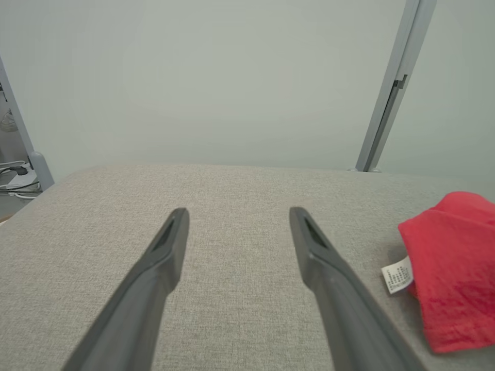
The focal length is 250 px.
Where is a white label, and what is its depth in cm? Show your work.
Pixel: (398, 275)
Edges: (393, 264), (405, 287)
Span in pixels = sqrt((405 - 393)^2 + (287 - 264)^2) = 26 px
Physical span ≈ 2.5 cm
Depth = focal length * physical span / span in pixels = 250 * 2.5 / 26 = 24.0 cm
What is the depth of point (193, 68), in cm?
61.6
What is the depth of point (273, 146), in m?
0.722
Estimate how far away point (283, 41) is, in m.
0.582
